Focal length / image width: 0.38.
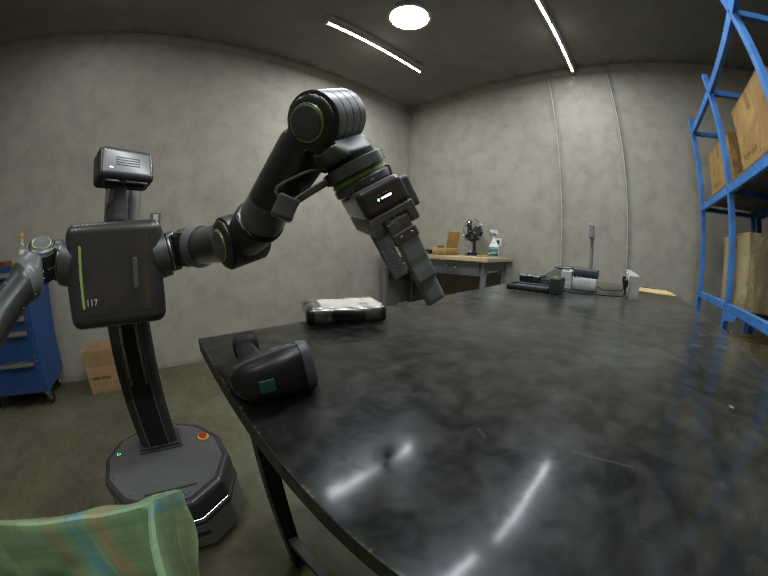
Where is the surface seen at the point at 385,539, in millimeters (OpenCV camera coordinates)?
(1, 168, 142)

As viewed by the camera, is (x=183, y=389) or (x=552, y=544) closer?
(x=552, y=544)

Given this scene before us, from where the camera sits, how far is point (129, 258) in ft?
1.711

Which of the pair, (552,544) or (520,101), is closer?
(552,544)

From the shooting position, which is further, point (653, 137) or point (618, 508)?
point (653, 137)

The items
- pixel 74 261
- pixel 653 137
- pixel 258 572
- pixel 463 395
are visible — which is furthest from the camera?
pixel 653 137

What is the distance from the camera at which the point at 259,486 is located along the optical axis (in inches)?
37.01

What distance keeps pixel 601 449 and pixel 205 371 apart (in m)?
2.477

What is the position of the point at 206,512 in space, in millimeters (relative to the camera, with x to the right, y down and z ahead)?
(-550, 696, 585)

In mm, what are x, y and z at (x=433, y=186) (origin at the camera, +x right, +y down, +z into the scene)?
(625, -1282, 3473)

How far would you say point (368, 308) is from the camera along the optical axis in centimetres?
69.5

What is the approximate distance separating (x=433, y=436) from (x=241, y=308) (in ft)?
8.227

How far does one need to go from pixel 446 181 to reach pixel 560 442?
11.396ft

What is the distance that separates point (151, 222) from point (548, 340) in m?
0.991

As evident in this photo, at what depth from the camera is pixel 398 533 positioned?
0.484 ft

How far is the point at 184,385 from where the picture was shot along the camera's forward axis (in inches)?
66.47

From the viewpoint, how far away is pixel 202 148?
1.922 metres

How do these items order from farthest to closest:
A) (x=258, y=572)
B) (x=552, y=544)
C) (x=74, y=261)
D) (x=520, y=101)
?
(x=520, y=101)
(x=258, y=572)
(x=74, y=261)
(x=552, y=544)

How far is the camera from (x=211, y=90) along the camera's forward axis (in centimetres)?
183.4

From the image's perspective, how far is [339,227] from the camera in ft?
10.001

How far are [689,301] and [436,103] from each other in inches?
144.64

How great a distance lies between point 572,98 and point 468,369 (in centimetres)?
316.5

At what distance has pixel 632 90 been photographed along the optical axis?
156.9 cm
